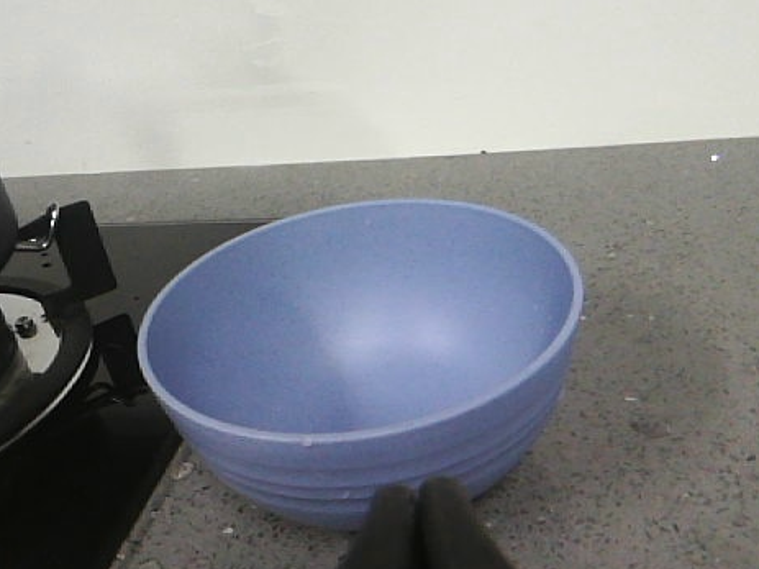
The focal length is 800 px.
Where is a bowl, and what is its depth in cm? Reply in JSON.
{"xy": [368, 359], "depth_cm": 34.2}
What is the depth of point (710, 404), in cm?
31.4
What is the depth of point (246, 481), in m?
0.23
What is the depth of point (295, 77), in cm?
55.4
